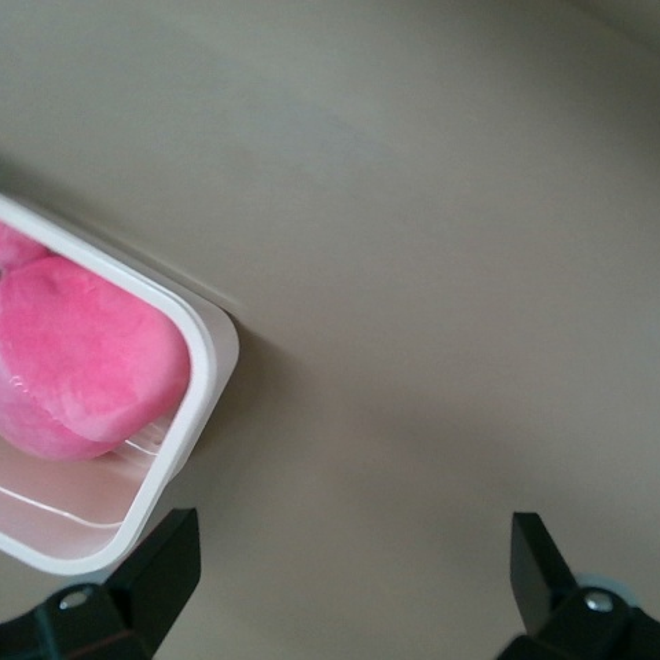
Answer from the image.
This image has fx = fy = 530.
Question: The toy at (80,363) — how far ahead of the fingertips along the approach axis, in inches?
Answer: 9.7 inches

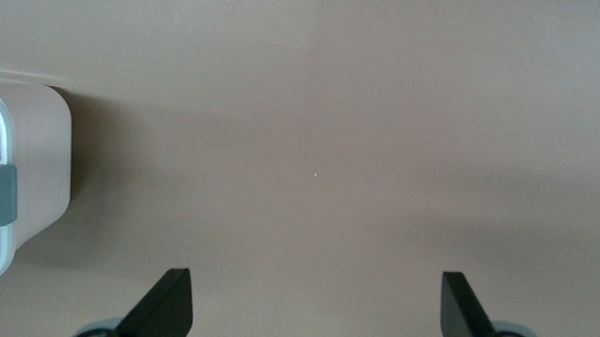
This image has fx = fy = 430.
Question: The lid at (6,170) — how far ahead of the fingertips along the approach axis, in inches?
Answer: 10.4 inches

